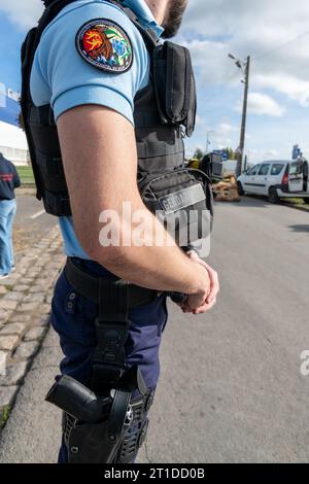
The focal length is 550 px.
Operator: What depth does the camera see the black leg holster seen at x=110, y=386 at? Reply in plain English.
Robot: About 114.8 centimeters from the camera.
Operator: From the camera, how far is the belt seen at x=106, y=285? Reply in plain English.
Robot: About 115.7 centimeters from the camera.
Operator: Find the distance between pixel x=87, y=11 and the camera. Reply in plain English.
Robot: Roughly 94.8 centimeters.
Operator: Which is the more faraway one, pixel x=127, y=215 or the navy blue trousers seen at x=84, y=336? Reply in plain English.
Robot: The navy blue trousers seen at x=84, y=336 is more distant.
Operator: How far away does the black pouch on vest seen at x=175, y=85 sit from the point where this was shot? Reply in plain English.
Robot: I'd estimate 108.0 centimeters.
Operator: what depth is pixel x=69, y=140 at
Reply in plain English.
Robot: Around 90.8 centimeters.
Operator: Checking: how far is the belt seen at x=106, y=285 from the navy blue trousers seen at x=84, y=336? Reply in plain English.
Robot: Roughly 12.4 centimeters.
